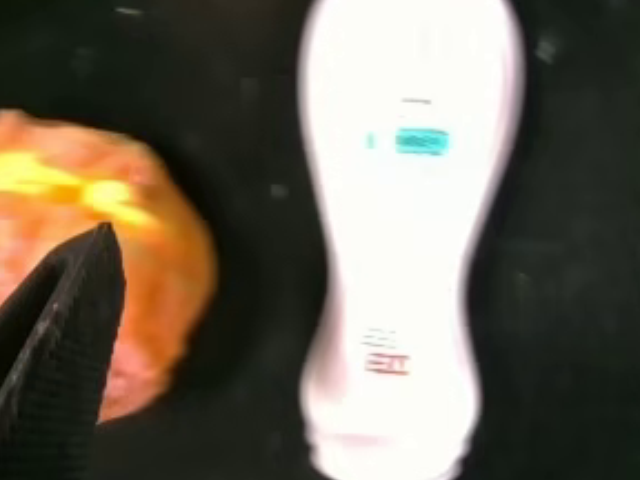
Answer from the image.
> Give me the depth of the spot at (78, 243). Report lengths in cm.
11.2 centimetres
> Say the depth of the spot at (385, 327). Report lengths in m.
0.162 metres
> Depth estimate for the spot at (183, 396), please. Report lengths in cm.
20.1 centimetres
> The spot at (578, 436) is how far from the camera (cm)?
19.7 centimetres
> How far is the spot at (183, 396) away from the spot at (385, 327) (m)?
0.070 metres
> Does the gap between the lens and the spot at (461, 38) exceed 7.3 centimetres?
yes
